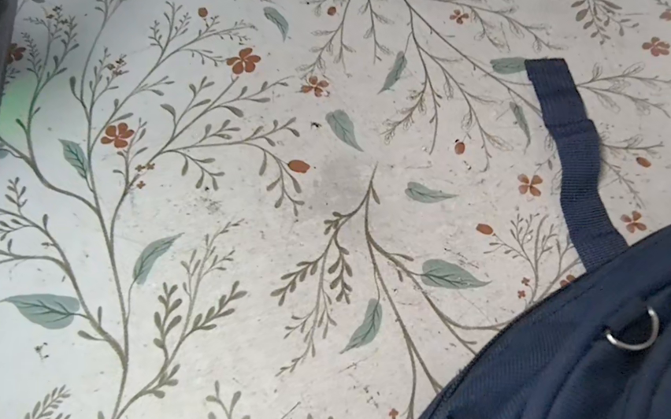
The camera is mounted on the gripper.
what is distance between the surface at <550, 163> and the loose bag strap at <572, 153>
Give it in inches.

Approx. 0.7 in

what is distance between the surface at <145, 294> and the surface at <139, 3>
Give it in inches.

Approx. 7.6 in

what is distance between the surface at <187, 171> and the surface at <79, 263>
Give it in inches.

Approx. 2.5 in

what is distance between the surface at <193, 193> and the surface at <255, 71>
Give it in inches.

Approx. 3.3 in

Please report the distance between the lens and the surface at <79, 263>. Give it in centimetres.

Approx. 27.1 cm

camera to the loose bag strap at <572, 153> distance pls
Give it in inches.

Approx. 9.9 in

